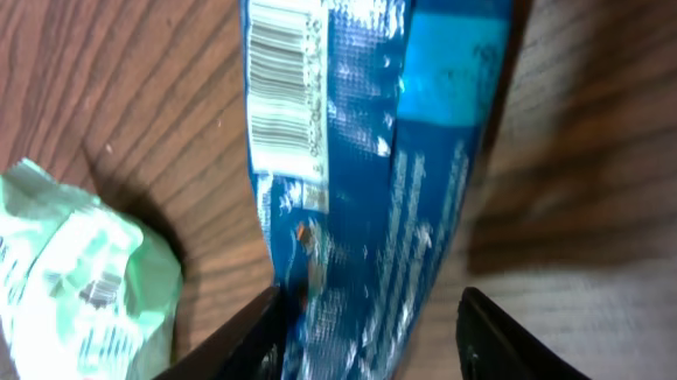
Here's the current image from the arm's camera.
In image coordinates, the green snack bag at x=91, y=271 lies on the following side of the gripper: left.
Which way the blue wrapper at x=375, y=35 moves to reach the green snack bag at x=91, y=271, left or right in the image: left.
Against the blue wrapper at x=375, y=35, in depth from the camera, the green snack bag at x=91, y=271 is farther.
